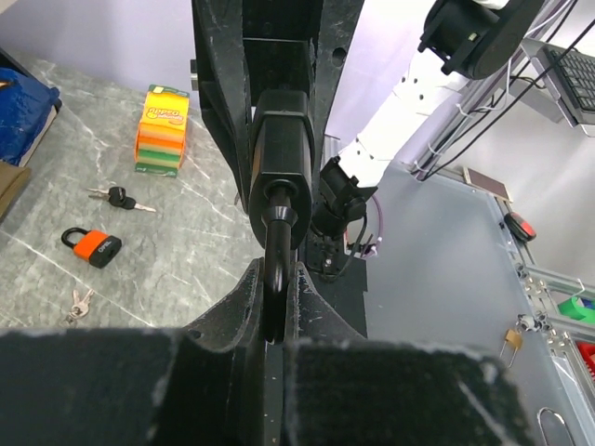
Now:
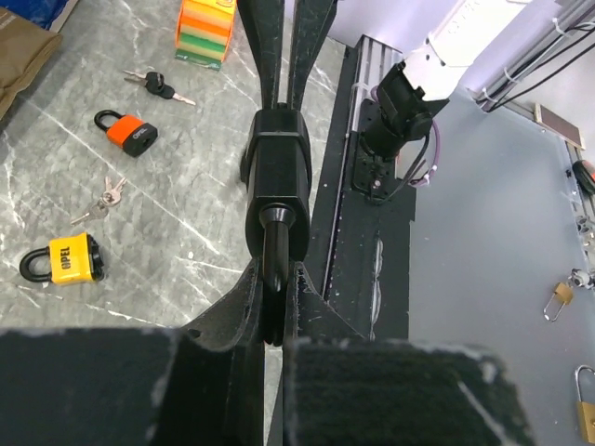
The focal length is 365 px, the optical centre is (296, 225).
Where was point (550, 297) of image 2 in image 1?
[503, 345]
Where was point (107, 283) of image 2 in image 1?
hidden
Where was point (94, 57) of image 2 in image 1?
[60, 180]
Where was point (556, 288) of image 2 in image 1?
[506, 335]
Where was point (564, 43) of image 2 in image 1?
[471, 121]
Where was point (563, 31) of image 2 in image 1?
[466, 113]
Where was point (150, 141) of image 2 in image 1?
[114, 252]
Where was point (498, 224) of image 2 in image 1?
[445, 282]
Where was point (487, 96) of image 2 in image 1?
[419, 167]
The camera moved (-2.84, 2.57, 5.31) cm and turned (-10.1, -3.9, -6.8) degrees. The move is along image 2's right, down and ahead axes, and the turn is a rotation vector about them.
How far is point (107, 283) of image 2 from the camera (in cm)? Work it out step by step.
Match in image 1: hidden, so can't triangulate
Estimated depth ≈ 37.4 cm
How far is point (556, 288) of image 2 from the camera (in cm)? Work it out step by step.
Match in image 1: (506, 335)
Lens distortion: small
Without the rotation = (506, 335) rotated by (10.1, 3.9, 6.8) degrees = (519, 296)
Shift in x = 519 - 556 = -37 px
Pixels from centre = 519 - 296 = 223 px
Depth = (focal length * move right - pixels from centre * move ahead) / shift = (365 * (-2.84) - 223 * 5.31) / (-37) = (-1036.6 - 1184.13) / (-37) = -2220.73 / (-37) = 60.0 cm
